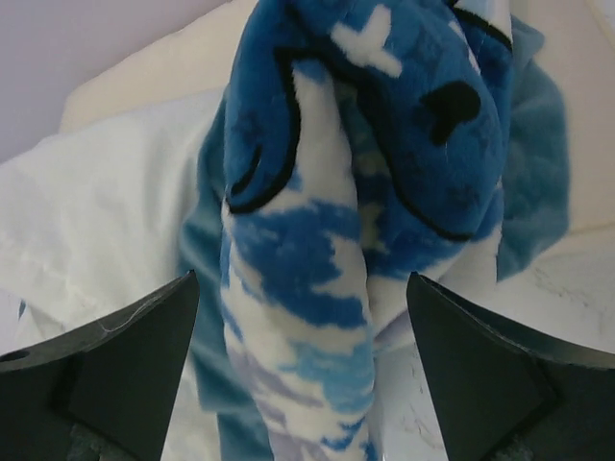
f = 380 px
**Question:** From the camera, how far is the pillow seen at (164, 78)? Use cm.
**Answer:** 34.5 centimeters

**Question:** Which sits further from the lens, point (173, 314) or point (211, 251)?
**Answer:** point (211, 251)

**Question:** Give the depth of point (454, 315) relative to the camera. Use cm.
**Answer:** 10.3 centimeters

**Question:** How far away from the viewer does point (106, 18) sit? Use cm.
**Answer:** 35.1 centimeters

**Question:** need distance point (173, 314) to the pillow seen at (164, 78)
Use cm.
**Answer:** 29.2 centimeters

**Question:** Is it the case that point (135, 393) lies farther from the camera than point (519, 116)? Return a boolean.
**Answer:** false

